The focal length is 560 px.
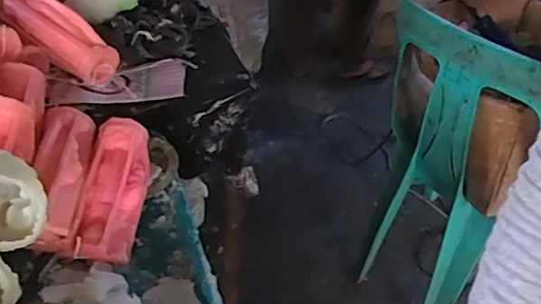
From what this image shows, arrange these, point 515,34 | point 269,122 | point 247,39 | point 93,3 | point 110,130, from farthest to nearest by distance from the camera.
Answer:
1. point 247,39
2. point 269,122
3. point 515,34
4. point 93,3
5. point 110,130

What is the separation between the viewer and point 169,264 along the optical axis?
0.525 metres

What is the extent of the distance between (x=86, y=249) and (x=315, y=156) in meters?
1.246

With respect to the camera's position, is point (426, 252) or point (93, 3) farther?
point (426, 252)

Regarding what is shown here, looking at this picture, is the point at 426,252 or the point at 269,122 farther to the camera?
the point at 269,122

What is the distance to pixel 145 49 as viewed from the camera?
68.4 centimetres

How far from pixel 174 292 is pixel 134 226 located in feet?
0.268

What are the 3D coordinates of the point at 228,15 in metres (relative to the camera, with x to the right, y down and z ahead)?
(-0.142, -0.457, 1.886)

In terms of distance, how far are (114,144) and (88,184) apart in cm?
5.4

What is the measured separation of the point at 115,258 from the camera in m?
0.509

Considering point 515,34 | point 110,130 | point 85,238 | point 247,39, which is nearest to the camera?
point 85,238

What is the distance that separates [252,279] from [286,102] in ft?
2.151

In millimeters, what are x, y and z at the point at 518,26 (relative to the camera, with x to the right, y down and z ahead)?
(571, -290, 1289)

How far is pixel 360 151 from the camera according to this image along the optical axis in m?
1.610

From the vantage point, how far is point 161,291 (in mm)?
494

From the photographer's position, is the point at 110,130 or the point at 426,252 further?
the point at 426,252

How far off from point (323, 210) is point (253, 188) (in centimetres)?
77.7

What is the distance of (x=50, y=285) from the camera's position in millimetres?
495

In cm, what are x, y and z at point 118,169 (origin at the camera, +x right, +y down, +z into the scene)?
(-15.2, 1.8, 56.3)

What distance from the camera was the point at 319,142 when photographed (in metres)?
1.731

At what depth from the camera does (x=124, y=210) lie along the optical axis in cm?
53.5

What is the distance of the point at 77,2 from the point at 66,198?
0.274 meters

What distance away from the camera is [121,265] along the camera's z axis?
1.694 feet
